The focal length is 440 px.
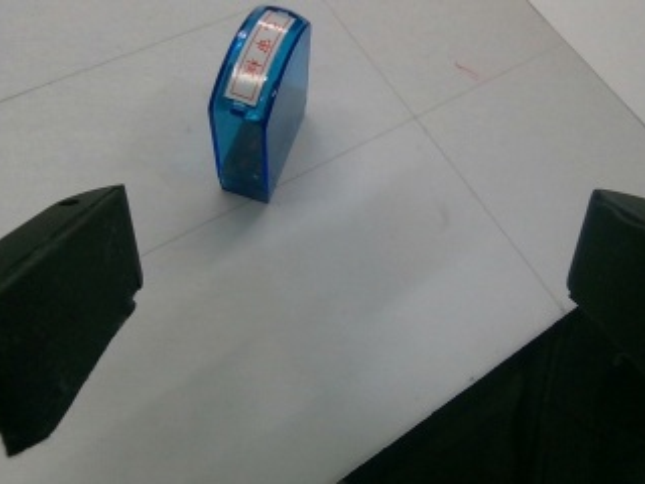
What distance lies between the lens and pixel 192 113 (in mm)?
190

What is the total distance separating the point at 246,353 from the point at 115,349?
45mm

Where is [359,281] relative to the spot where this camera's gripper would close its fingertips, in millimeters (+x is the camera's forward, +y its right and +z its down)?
(63, 9, 20)

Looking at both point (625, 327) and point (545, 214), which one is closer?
point (625, 327)

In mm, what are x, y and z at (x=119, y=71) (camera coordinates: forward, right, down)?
(195, -90, -76)

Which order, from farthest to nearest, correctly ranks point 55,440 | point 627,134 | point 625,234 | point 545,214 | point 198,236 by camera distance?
point 627,134
point 545,214
point 198,236
point 55,440
point 625,234

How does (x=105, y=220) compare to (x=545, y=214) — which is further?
(x=545, y=214)

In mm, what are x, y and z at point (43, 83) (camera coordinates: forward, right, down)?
(188, -121, -68)

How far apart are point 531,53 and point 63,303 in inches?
9.43

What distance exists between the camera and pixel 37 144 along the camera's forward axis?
0.583 ft

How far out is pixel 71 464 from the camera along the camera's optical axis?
5.45 inches

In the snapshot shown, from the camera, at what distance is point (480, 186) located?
0.192 meters

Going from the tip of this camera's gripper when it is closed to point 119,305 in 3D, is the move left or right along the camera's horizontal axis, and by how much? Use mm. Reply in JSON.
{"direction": "left", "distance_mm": 44}

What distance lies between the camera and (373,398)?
0.513ft

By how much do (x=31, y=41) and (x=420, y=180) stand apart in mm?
185

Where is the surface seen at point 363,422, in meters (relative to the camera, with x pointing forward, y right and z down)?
(0.153, 0.015, 0.063)

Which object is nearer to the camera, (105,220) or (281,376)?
(105,220)

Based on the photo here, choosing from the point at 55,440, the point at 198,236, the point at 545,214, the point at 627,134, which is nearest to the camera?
the point at 55,440

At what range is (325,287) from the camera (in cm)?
16.9

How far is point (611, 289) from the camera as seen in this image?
7.8 cm

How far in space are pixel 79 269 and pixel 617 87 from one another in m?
0.256

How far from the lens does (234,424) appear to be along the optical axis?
0.486 ft

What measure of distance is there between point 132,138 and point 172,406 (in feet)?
0.358

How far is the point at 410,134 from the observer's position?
0.650 feet

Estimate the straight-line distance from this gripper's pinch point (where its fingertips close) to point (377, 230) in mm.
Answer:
74

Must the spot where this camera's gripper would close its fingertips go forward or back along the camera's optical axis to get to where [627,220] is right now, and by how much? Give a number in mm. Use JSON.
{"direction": "back", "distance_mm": 34}

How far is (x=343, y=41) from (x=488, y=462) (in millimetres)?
193
